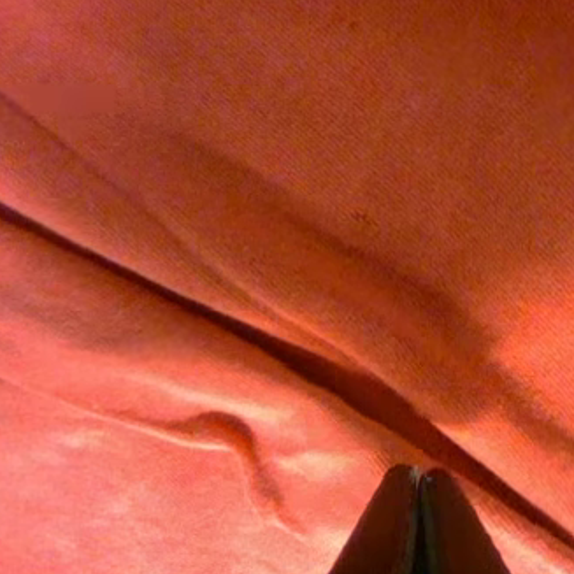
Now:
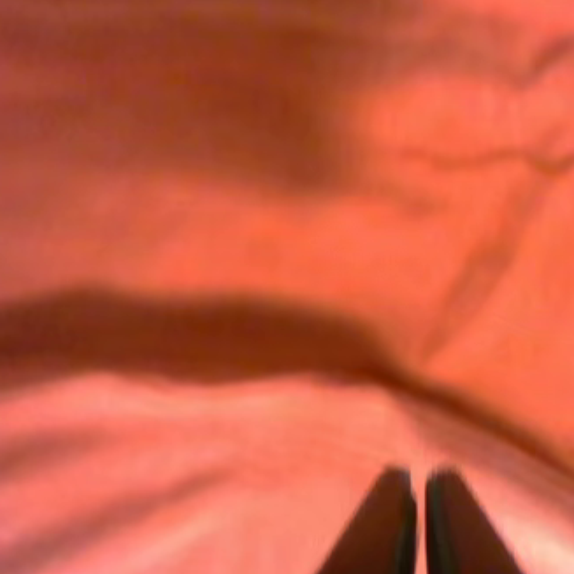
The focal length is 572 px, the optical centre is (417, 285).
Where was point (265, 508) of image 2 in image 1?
hidden
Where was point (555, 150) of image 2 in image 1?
out of view
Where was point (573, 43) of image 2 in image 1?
out of view
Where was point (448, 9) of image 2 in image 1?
out of view
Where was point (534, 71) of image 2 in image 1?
out of view
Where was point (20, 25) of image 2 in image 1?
out of view
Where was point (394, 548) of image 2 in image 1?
on the gripper
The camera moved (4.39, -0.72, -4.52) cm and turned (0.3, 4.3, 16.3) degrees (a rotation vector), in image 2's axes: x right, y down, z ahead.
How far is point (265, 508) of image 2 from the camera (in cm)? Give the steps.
Match in image 1: hidden, so can't triangulate
Estimated depth ≈ 17.2 cm
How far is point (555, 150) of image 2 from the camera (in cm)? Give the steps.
Match in image 1: out of view, so can't triangulate
Estimated depth ≈ 14.6 cm
